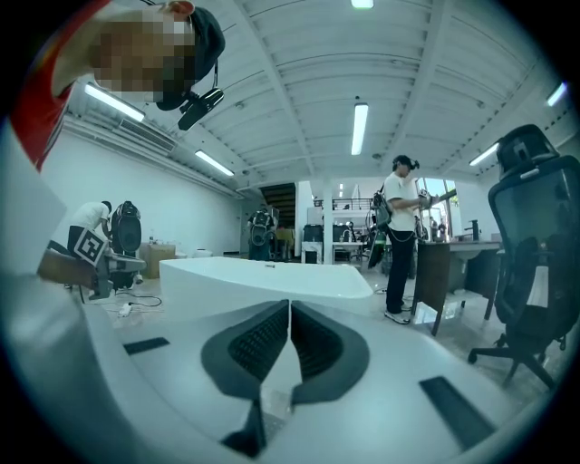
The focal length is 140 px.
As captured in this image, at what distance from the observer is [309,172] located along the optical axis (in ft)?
12.43

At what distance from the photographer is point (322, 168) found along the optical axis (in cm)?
370.4

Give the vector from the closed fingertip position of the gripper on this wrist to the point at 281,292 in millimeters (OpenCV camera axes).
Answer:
(-33, 169, 386)

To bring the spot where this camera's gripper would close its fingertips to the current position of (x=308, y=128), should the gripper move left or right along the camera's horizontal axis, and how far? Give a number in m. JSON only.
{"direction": "right", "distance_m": 0.328}

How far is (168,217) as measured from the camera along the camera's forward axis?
281.4 centimetres

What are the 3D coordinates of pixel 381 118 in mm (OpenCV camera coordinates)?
(1595, -2046, 1726)

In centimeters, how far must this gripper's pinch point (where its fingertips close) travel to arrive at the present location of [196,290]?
81.2

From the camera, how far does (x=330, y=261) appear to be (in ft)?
11.12

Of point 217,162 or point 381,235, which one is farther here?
point 217,162

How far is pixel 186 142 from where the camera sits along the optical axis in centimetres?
228.9

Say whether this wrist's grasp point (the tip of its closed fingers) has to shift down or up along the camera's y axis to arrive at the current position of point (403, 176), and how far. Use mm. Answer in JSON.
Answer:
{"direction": "up", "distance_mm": 660}

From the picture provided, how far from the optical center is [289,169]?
390.8cm

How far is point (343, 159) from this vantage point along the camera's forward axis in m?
3.18

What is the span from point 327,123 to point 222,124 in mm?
1986

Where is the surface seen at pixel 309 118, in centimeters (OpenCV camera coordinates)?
(31.2, -205.4, 199.9)

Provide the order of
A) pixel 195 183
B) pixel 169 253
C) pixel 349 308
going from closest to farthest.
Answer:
pixel 349 308, pixel 169 253, pixel 195 183

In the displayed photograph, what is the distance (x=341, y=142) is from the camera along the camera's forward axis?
257.9 centimetres

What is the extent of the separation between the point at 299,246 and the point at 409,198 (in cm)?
328.7

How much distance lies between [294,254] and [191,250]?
10.175ft

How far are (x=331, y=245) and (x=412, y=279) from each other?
7.036 feet

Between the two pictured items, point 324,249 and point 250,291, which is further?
point 324,249

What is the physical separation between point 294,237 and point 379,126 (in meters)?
3.44

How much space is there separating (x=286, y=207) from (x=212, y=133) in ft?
11.48

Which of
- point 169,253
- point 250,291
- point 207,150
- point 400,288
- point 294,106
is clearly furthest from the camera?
point 207,150

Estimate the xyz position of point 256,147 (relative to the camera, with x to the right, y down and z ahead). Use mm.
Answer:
(-813, -2006, 2816)

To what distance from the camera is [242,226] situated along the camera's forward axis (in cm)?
559.0

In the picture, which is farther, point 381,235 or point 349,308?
point 381,235
